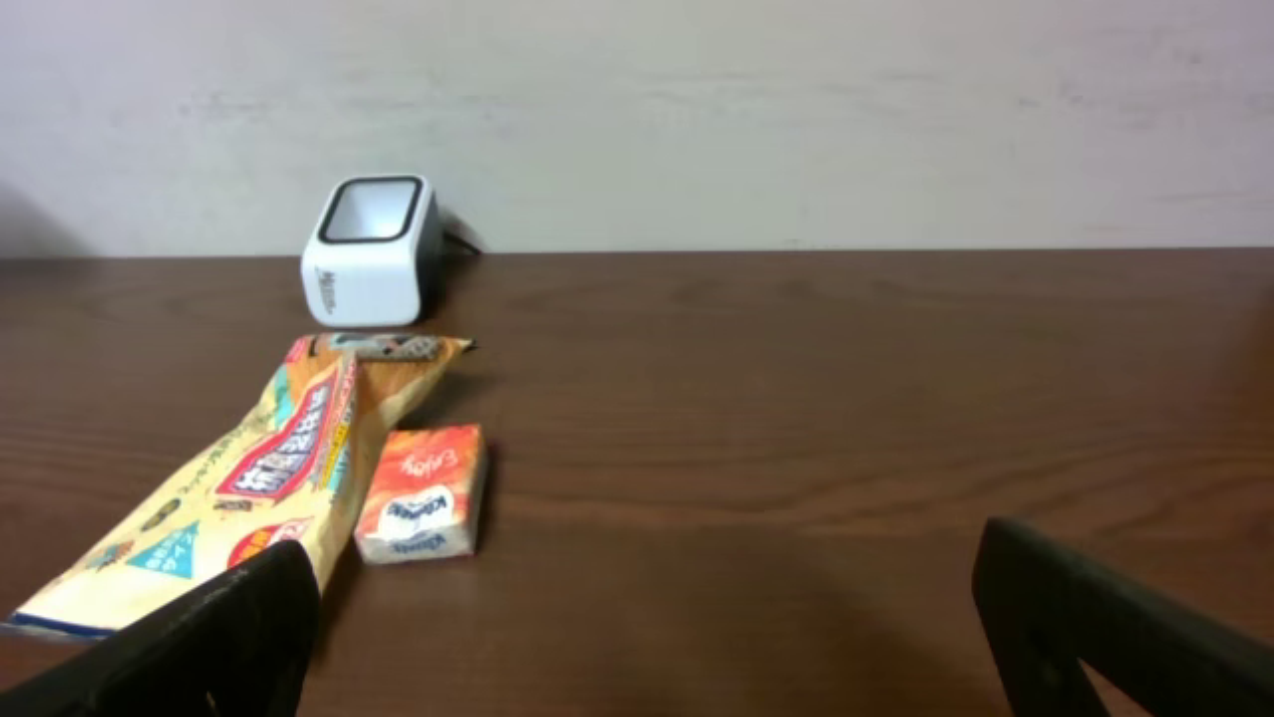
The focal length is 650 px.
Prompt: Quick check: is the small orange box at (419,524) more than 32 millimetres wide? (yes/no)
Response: yes

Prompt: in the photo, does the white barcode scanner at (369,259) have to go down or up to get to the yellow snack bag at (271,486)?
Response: down

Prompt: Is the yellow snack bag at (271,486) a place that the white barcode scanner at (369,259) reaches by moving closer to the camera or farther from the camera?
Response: closer

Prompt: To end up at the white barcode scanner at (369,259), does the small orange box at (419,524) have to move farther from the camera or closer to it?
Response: farther

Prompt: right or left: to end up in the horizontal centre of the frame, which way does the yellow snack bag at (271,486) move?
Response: right

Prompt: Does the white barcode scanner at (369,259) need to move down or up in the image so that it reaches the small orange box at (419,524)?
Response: down

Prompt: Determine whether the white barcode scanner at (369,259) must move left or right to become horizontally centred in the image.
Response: right

